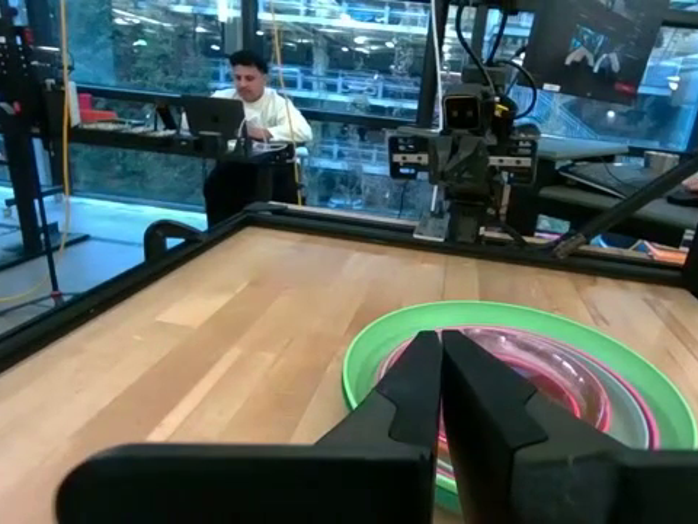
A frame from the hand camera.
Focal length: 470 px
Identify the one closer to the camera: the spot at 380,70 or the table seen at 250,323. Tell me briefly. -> Going with the table seen at 250,323.
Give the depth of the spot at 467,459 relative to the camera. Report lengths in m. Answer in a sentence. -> It's roughly 0.08 m from the lens.
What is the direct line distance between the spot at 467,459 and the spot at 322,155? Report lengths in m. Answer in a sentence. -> They're about 3.49 m apart.
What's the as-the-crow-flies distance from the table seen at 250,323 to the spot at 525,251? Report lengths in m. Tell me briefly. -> Close to 0.46 m.
